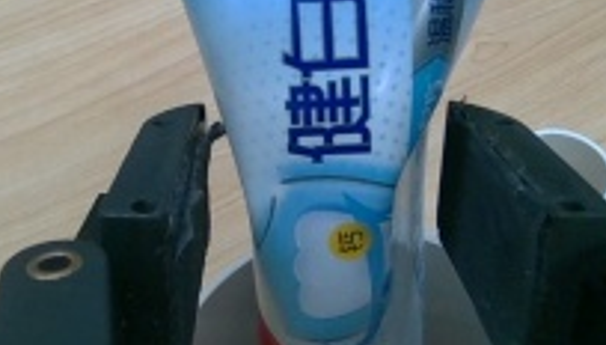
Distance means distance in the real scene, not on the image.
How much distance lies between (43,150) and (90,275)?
0.226m

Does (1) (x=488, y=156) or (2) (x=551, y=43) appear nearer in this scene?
(1) (x=488, y=156)

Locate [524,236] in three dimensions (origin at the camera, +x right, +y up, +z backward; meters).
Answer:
(0.026, -0.007, -0.079)

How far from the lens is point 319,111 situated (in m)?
0.066

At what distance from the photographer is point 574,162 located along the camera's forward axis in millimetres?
148

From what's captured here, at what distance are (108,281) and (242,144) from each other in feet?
0.066

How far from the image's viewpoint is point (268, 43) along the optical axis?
0.064m

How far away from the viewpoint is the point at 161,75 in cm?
29.7

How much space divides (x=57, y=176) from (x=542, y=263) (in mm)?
230

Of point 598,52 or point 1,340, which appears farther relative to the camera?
point 598,52

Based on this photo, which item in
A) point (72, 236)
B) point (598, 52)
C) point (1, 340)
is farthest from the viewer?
point (598, 52)

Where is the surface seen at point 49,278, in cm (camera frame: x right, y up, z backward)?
(-2.6, -1.1, -6.6)

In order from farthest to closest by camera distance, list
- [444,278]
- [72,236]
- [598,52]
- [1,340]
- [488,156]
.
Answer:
1. [598,52]
2. [72,236]
3. [444,278]
4. [488,156]
5. [1,340]

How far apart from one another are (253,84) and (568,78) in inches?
10.17

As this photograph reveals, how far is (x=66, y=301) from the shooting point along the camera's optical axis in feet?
0.208

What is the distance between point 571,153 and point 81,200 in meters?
0.187

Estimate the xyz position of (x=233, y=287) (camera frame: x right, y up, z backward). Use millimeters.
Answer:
(-13, -20, -116)

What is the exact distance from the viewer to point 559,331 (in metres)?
0.079

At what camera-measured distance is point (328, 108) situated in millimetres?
66

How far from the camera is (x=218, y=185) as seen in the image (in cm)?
26.1

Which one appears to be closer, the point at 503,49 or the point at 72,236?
the point at 72,236

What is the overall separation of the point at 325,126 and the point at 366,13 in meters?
0.012

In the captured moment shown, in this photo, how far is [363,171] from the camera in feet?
0.222
